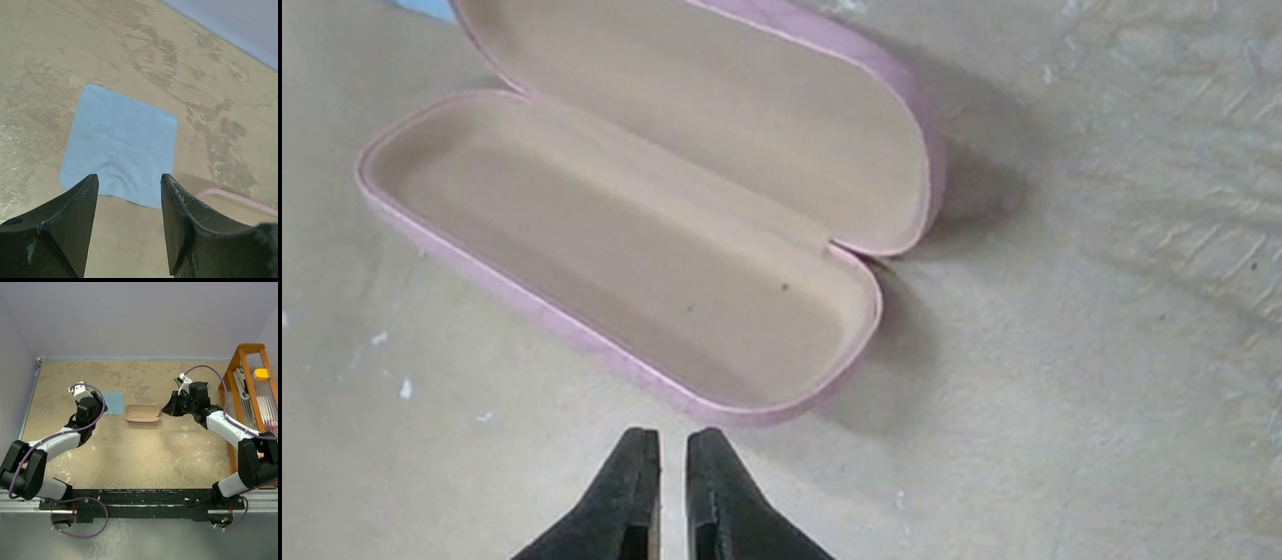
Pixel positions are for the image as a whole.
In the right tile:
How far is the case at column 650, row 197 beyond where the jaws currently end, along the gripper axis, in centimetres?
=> Approximately 13 cm.
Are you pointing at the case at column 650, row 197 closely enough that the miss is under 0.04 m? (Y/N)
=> N.
